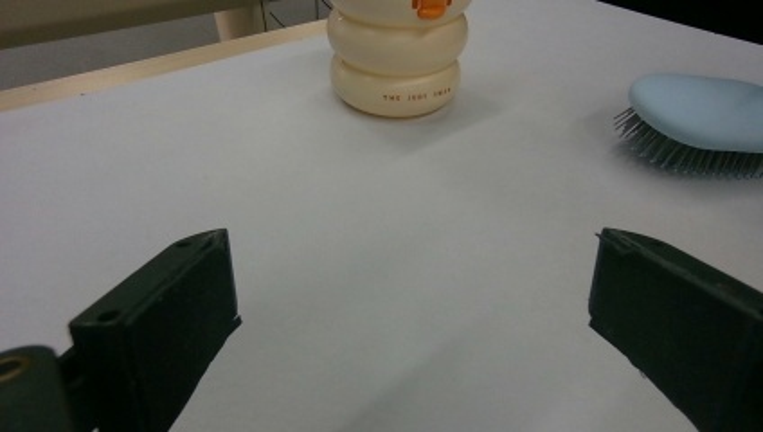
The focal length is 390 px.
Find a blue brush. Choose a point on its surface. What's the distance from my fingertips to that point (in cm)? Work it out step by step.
Where the fingertips would meet: pixel (414, 242), depth: about 11.4 cm
Blue brush: pixel (690, 125), depth: about 24.7 cm
Ahead = object depth - fingertip depth = 24.7 - 11.4 = 13.3 cm
Right of the fingertips: about 18.7 cm
Down from the fingertips: about -6.6 cm
Distance = sqrt(ahead^2 + right^2 + down^2) = sqrt(13.3^2 + 18.7^2 + (-6.6)^2) = 23.9 cm
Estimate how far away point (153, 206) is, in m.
0.23
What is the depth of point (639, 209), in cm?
24.0
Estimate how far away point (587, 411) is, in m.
0.15
